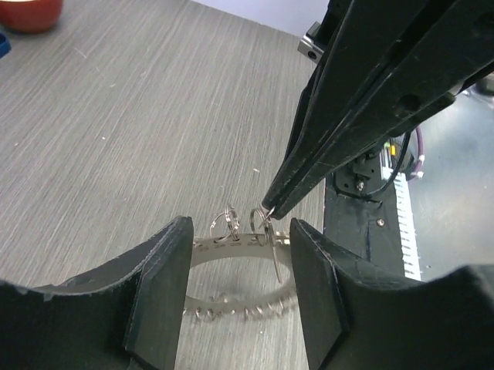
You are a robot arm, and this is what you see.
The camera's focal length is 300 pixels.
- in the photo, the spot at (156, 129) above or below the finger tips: above
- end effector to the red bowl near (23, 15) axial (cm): 34
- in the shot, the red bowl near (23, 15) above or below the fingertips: above
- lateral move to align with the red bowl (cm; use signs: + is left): +29
